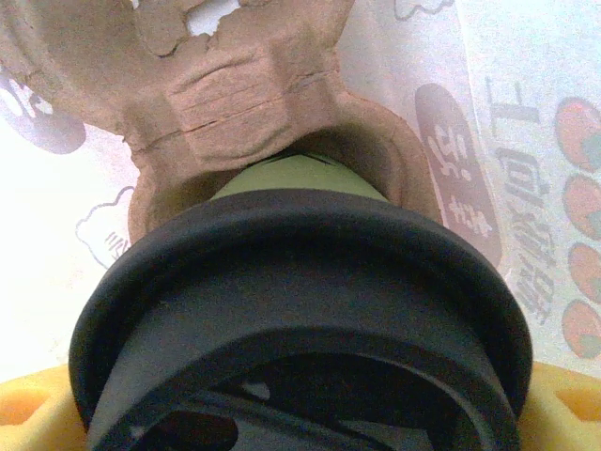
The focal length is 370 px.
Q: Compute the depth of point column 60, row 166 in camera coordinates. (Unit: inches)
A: 6.3 inches
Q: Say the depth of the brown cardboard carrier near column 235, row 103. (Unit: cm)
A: 11.6 centimetres
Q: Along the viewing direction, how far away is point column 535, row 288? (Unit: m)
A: 0.184 metres
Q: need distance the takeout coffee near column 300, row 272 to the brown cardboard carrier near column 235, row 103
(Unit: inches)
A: 3.1 inches
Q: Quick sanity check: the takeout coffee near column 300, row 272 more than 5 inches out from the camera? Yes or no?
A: no
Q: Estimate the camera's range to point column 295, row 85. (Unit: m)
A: 0.112 metres
